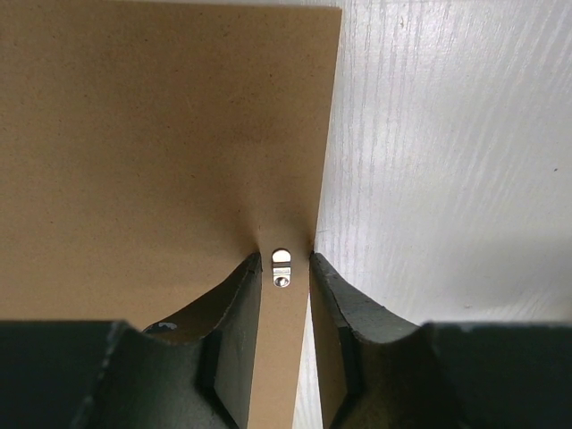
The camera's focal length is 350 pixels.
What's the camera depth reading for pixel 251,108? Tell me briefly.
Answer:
About 111 millimeters.
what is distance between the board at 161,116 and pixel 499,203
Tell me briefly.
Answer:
roughly 132 millimeters
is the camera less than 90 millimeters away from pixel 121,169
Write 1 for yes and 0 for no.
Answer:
0
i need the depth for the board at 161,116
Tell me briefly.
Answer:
I'd say 111 millimeters.
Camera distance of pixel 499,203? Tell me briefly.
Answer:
It's 141 millimeters away.
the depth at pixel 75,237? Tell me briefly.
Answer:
Pixel 75,237 sits about 140 millimeters away.
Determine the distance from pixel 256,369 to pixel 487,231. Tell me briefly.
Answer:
The distance is about 149 millimeters.
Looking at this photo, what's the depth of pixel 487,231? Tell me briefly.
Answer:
Somewhere near 150 millimeters.
